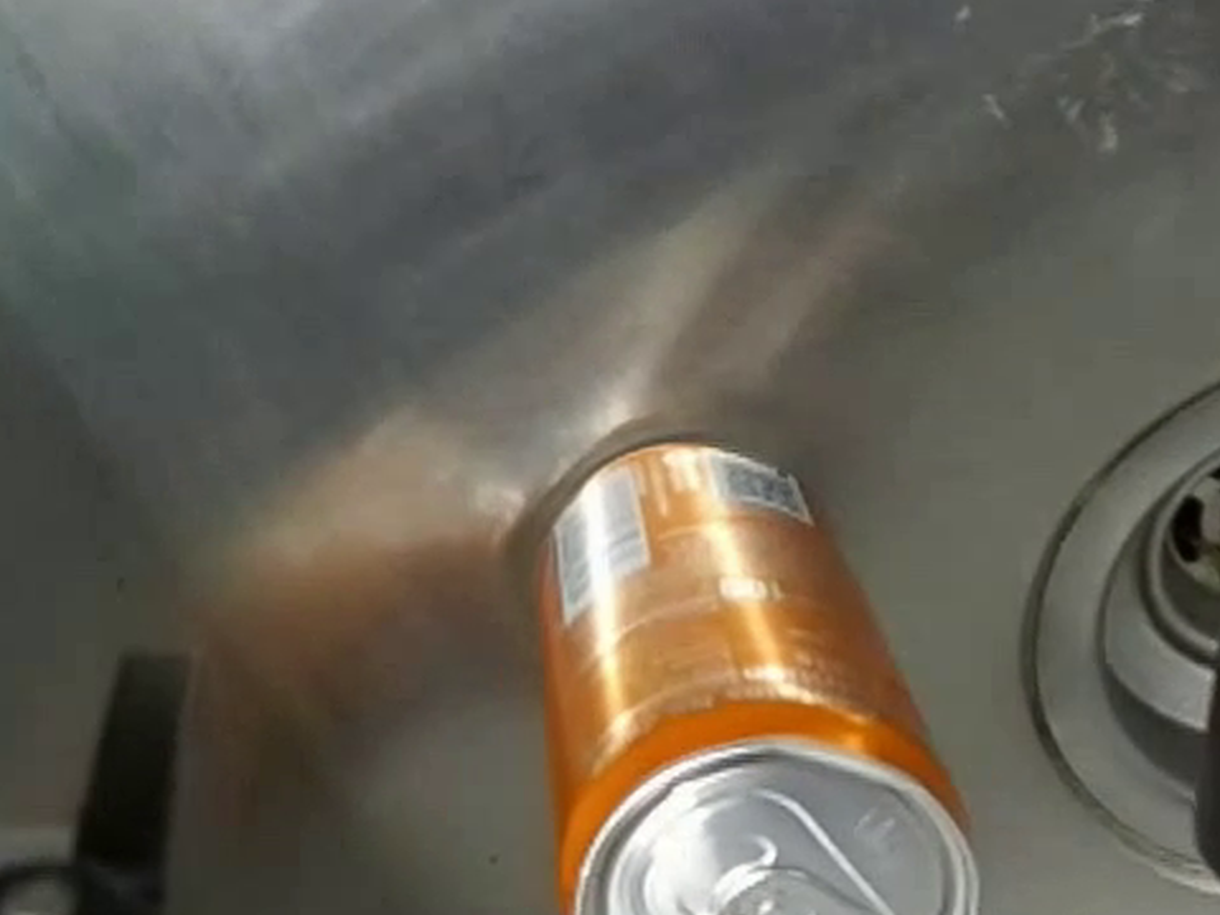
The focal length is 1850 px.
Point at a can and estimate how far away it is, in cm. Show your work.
Position in the image: (763, 855)
Edges: (557, 802), (915, 712)
Size in the image = sqrt((915 - 557)^2 + (802 - 712)^2) = 369 px
Actual size: about 5.0 cm
Depth = focal length * actual size / size in the image = 1850 * 5.0 / 369 = 25.1 cm
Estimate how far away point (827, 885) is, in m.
0.248
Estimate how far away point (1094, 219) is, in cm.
31.6
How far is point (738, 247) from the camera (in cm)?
32.0
